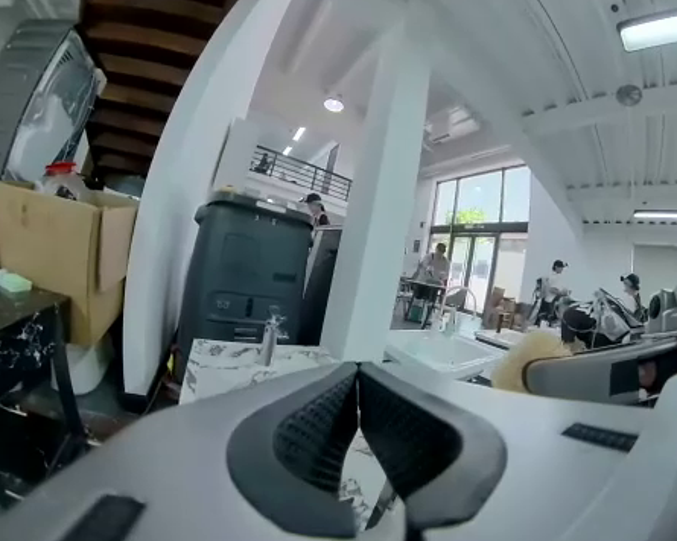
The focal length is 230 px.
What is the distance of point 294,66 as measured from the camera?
3483 millimetres

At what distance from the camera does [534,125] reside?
1.524 m

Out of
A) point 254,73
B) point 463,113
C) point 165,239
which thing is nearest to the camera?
point 165,239

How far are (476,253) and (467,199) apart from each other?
155.0cm

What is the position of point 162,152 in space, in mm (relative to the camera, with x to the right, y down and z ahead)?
(-675, -427, 692)

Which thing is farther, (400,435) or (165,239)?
(165,239)

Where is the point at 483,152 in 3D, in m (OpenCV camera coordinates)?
(3.616, -2.934, 4.680)

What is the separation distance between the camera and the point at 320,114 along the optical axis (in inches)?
185.84

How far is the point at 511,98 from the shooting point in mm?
1416

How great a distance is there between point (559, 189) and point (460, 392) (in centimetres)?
388.1

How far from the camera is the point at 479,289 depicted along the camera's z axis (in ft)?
17.597

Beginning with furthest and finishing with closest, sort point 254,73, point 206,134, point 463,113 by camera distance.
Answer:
1. point 463,113
2. point 254,73
3. point 206,134

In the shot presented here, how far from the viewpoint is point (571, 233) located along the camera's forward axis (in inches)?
134.58

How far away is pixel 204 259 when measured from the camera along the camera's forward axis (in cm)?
91.6

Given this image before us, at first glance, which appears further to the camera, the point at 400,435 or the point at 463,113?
the point at 463,113

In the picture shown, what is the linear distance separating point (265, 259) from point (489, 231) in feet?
20.141

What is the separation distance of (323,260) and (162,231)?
34.67 inches

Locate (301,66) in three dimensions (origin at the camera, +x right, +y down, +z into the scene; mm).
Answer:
(-810, -4065, 3585)

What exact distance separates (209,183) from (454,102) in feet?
16.028

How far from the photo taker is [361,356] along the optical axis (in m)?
0.928

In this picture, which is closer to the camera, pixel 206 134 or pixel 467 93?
pixel 206 134

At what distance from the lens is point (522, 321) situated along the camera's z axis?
397.0cm

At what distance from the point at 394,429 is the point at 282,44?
5058 millimetres
